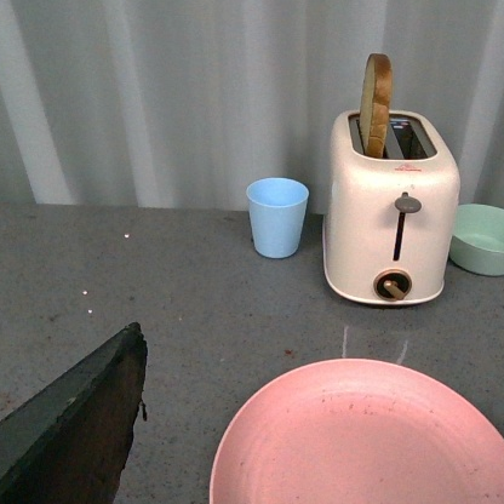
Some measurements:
Alignment to the pink plate at pixel (x=373, y=452), two components please: lateral and vertical. Report lengths in cm. Reply in plain English.
Answer: The move is 5.2 cm right and 27.9 cm down.
